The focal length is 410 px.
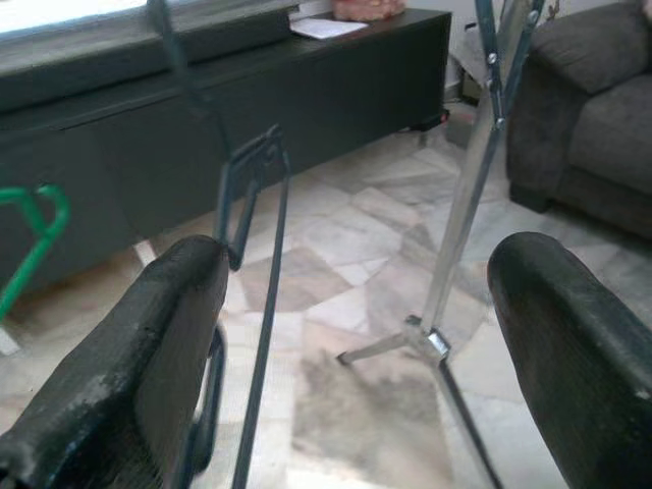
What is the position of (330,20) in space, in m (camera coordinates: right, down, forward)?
(0.014, -0.730, 1.319)

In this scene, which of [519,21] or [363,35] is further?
[363,35]

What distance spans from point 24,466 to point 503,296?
0.326 feet

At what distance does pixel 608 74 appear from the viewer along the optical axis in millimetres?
1006

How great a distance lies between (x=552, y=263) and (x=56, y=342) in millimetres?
1263

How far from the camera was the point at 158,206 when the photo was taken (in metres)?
0.992

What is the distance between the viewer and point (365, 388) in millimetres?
910

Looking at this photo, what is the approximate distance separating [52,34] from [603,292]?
114.5 cm

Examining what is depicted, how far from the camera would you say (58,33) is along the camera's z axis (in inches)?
35.43

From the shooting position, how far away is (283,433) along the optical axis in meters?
0.841

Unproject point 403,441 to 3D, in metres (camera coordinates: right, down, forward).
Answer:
(0.157, 0.397, 0.817)

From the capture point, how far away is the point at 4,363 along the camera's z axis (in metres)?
1.022

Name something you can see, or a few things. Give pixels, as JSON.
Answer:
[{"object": "hanger wire", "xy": [269, 312]}]

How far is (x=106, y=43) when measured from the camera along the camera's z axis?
0.919 metres

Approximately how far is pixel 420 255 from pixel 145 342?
122.5 cm

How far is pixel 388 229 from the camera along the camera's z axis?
4.440 ft

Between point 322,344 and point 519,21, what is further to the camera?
point 322,344

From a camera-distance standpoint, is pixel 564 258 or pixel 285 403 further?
pixel 285 403
